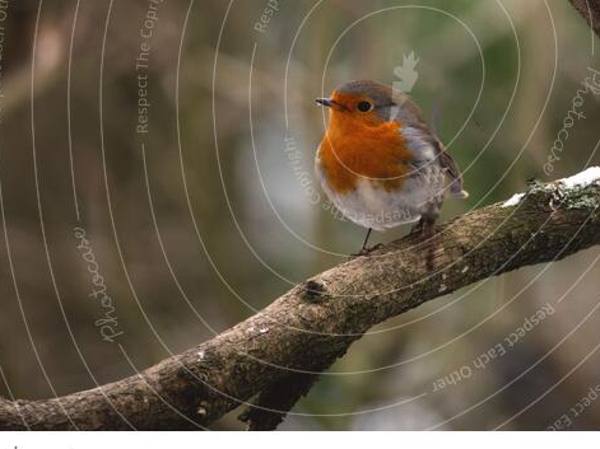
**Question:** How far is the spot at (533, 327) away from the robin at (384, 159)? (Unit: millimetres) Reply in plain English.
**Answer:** Straight-line distance, the spot at (533, 327) to the robin at (384, 159): 270 mm.

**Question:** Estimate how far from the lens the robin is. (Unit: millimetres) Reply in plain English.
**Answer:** The depth of the robin is 828 mm.

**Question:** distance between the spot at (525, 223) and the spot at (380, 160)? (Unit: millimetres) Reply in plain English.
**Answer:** distance from the spot at (525, 223) to the spot at (380, 160) is roughly 96 mm

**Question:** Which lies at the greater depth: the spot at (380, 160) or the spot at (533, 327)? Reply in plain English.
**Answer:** Between the spot at (533, 327) and the spot at (380, 160), the one that lies farther from the camera is the spot at (533, 327).

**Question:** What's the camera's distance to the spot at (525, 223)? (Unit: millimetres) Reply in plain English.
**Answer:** The photo places the spot at (525, 223) at a depth of 808 mm.

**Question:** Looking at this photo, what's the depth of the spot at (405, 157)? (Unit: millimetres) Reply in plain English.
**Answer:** In this image, the depth of the spot at (405, 157) is roughly 831 mm.

